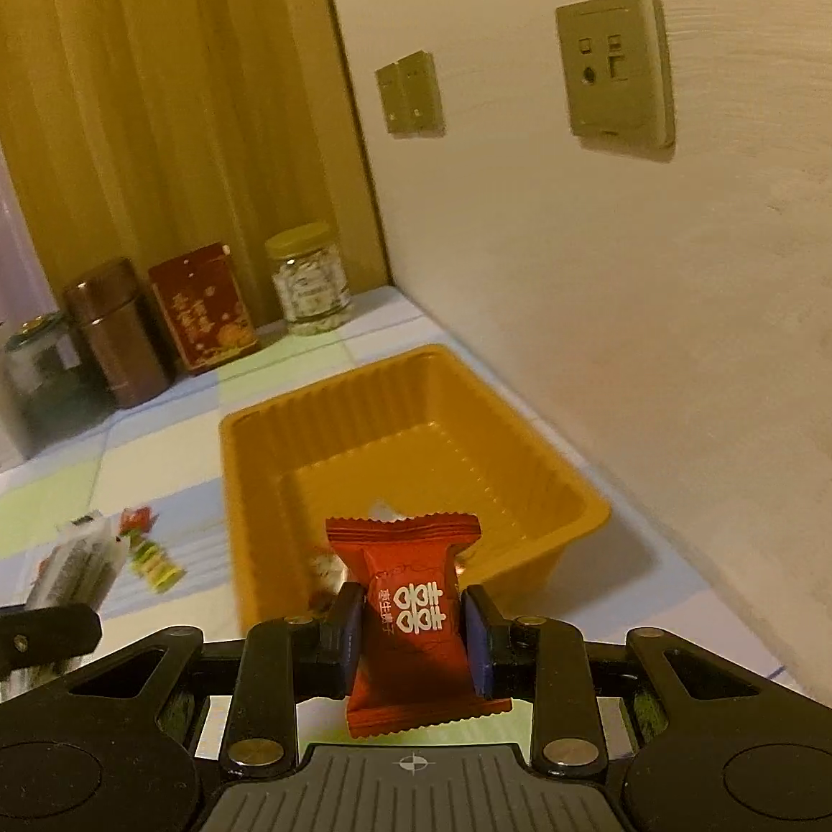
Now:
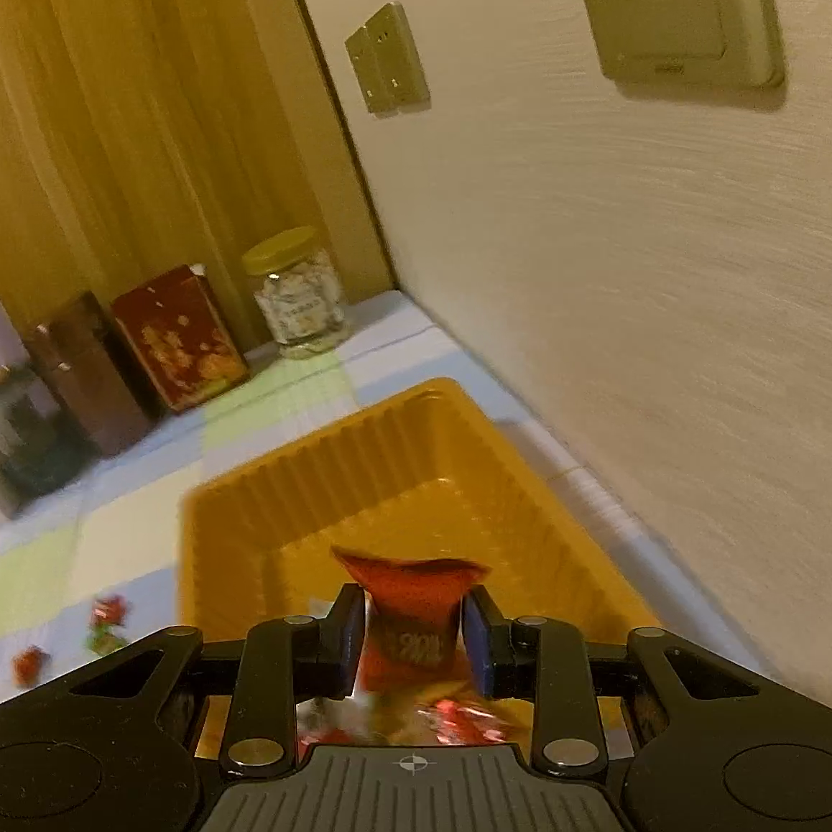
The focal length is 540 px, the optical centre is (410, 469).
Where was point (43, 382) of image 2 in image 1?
[74, 335]
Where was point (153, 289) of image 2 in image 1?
[188, 262]
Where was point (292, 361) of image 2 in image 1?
[298, 336]
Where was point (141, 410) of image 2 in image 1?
[161, 369]
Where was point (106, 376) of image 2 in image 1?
[135, 334]
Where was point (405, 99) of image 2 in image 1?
[423, 126]
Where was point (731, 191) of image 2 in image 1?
[641, 209]
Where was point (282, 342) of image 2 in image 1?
[291, 320]
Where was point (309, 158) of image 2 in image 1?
[328, 165]
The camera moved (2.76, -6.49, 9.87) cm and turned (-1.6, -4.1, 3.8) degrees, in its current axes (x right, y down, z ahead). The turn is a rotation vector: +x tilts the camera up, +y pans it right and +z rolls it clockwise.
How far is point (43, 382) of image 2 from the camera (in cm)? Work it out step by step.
Match in image 1: (74, 335)
Lens distortion: too large to triangulate
Estimated depth: about 54.9 cm
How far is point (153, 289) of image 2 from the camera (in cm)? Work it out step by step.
Match in image 1: (188, 262)
Lens distortion: too large to triangulate
Estimated depth: about 52.1 cm
